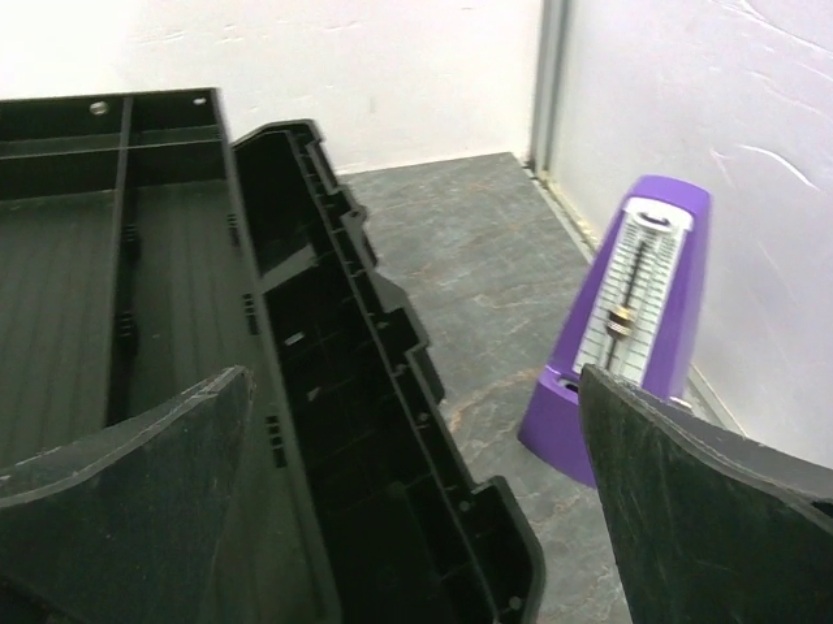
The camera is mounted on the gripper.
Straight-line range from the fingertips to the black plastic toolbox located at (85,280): 20.1 centimetres.
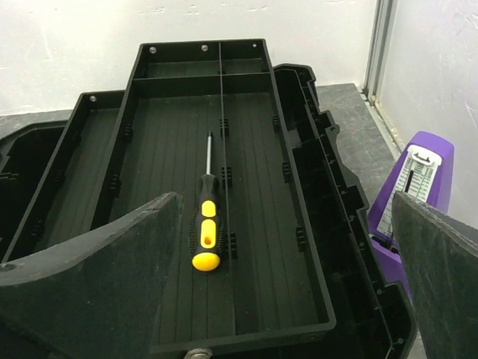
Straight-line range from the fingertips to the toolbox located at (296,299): 11.9 centimetres.
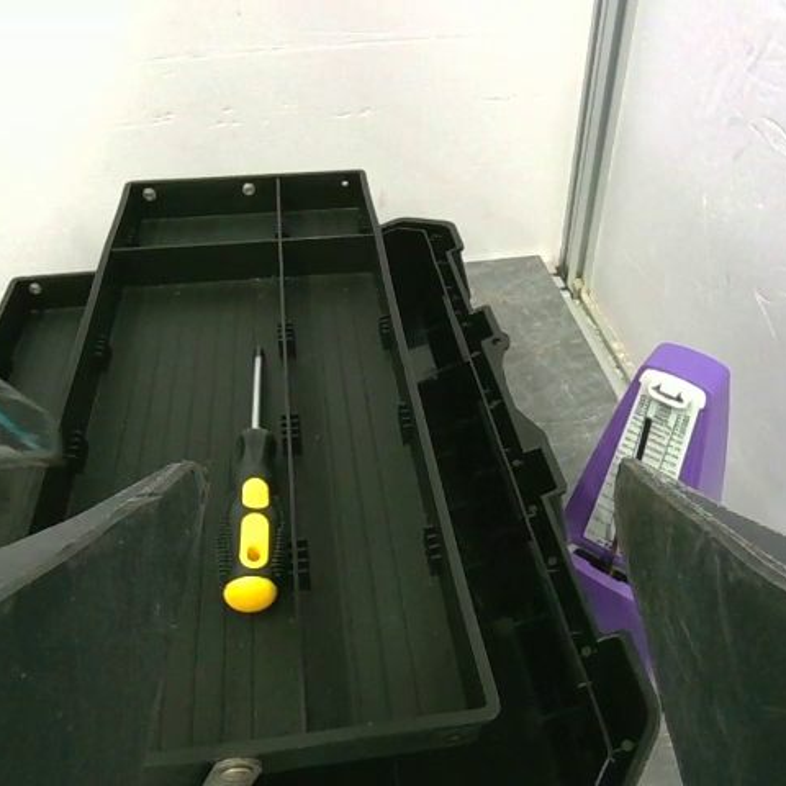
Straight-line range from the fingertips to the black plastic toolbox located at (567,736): 19.5 centimetres.
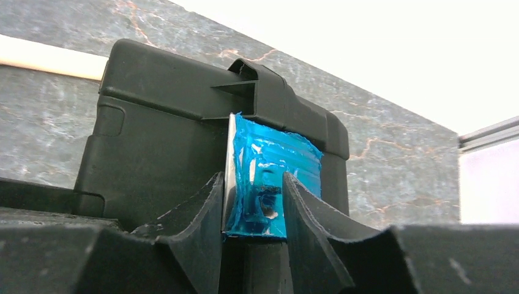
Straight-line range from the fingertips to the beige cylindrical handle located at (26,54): 38.1 centimetres.
